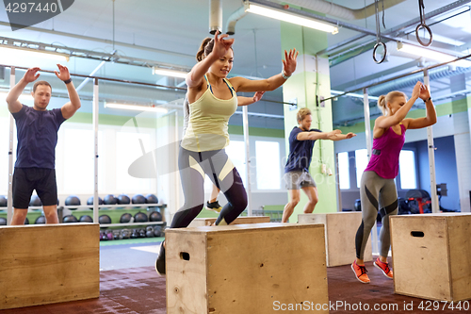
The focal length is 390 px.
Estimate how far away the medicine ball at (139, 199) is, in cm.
1076.6
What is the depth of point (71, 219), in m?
9.297
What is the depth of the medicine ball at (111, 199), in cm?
1025.0
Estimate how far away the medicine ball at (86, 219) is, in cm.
975.8
